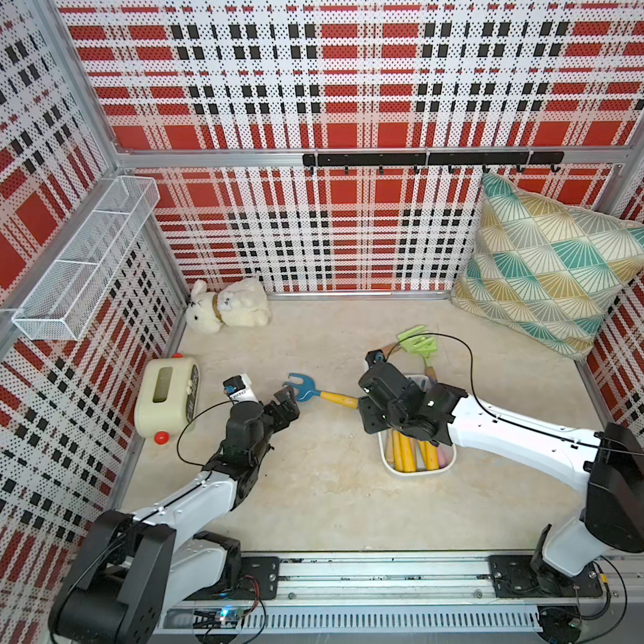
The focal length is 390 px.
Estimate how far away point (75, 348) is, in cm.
80.3
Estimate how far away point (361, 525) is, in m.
0.81
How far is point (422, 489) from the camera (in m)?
0.87
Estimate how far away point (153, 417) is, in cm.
88.2
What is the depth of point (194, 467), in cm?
66.0
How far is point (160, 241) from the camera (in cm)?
109.4
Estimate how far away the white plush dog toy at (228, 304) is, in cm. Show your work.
Actual span ≈ 23.2 cm
Edges: (186, 306), (270, 303)
Span in the image = √((270 - 186)² + (306 - 303)²) = 84 px
Distance from the camera = focal length × actual span / span in the image = 390 × 23.2 / 84 = 107.7 cm
